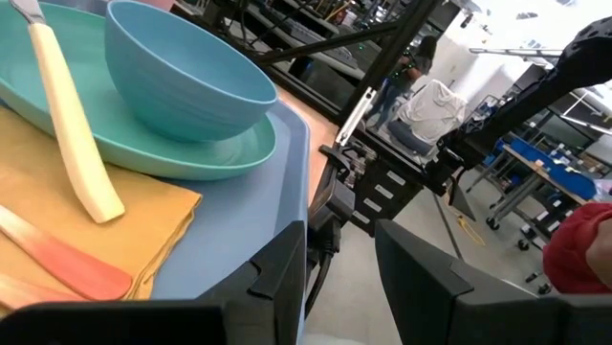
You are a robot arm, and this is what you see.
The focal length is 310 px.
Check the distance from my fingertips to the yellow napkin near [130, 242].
0.129 meters
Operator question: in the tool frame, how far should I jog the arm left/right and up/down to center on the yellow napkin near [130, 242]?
left by 0.111 meters, down by 0.039 meters
